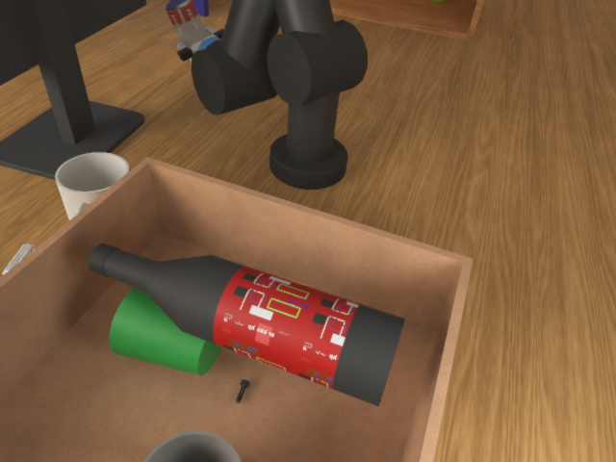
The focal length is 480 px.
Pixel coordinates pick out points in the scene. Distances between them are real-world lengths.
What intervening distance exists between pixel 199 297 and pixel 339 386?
0.14 meters

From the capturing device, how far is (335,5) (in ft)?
4.57

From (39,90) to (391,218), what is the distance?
2.365 feet

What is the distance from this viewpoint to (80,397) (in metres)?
0.48

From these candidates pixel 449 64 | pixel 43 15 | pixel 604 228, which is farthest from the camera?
pixel 449 64

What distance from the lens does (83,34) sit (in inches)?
30.78

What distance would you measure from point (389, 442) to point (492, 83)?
3.002ft

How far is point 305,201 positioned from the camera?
74.4 centimetres

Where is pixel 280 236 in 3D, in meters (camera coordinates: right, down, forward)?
(-0.033, 0.006, 0.578)

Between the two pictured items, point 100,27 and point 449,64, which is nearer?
point 100,27

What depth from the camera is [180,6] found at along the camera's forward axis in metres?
0.87

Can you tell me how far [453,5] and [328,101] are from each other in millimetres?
1020

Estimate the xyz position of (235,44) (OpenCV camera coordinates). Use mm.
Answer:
(-105, -269, 696)

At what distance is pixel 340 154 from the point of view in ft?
2.57

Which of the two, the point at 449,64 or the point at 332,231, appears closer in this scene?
the point at 332,231

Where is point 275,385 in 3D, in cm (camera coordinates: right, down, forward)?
(-3.4, 16.3, 50.8)

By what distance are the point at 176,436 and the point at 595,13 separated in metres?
1.81

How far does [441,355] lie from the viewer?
1.379 feet

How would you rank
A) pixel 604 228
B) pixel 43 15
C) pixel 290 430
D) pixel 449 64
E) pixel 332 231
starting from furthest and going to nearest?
pixel 449 64 > pixel 604 228 > pixel 43 15 > pixel 332 231 > pixel 290 430

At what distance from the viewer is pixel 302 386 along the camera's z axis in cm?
51.0

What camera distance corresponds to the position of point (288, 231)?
56.8 cm

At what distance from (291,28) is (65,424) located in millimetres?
536

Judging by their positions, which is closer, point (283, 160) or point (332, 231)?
point (332, 231)
